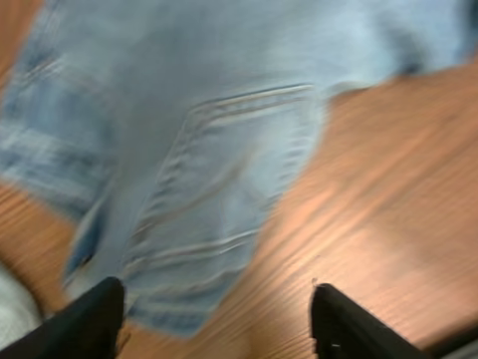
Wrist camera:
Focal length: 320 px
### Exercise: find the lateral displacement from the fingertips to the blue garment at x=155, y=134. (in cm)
5.7 centimeters to the left, more or less.

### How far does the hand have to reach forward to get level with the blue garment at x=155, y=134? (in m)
Approximately 0.205 meters.

